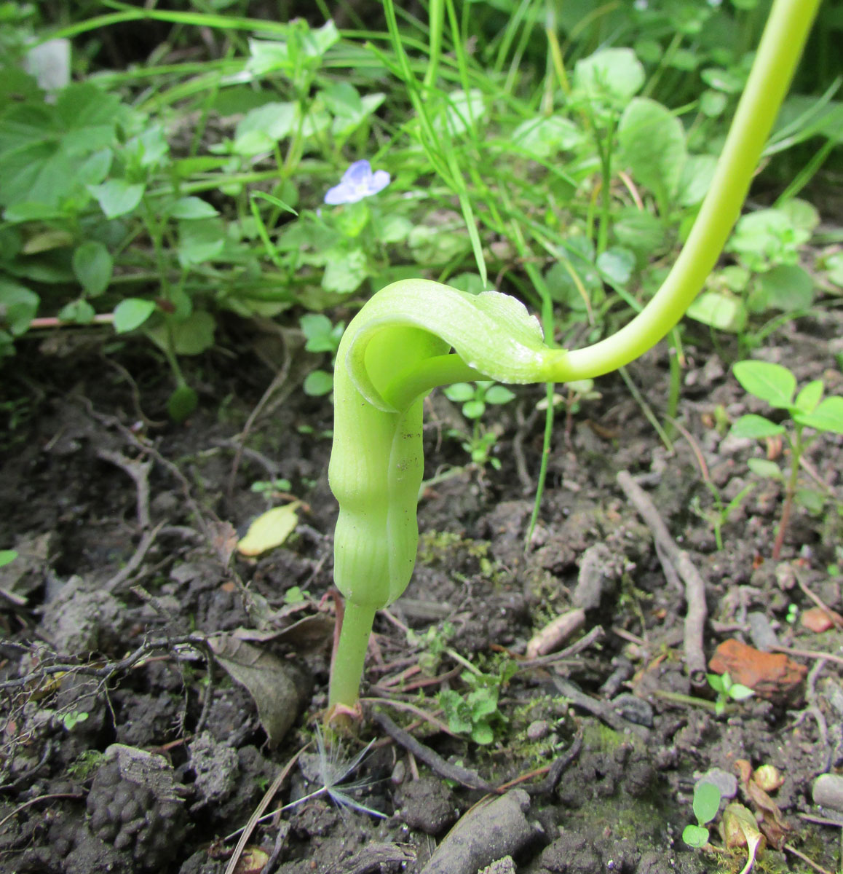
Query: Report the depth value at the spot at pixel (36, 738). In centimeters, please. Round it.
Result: About 12 cm
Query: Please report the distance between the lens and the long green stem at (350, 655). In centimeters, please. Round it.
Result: About 12 cm
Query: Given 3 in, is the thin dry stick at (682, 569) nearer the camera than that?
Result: No
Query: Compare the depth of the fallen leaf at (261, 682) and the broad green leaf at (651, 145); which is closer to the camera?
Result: The fallen leaf
